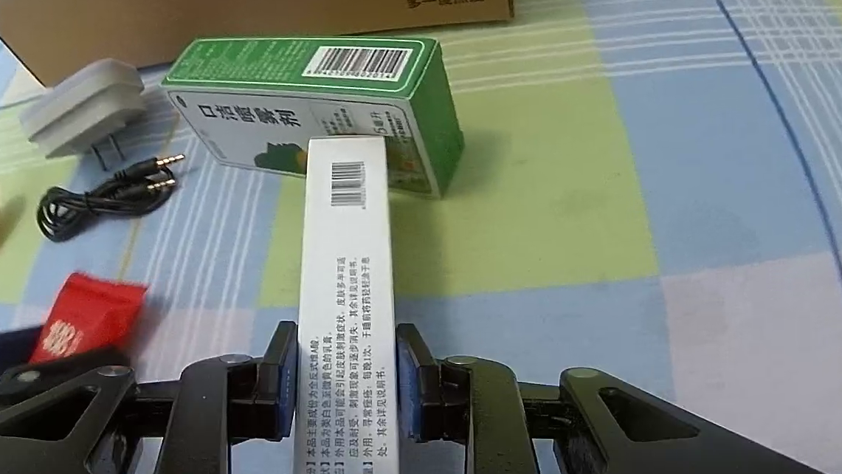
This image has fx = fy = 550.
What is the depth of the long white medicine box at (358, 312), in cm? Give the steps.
True span ≈ 2.4 cm
Edges: (298, 312), (394, 312)
Span in pixels = 394 - 298 = 96 px
Depth = focal length × true span / span in pixels = 550 × 2.4 / 96 = 13.8 cm
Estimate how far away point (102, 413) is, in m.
0.07
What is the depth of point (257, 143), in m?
0.23
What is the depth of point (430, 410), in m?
0.09
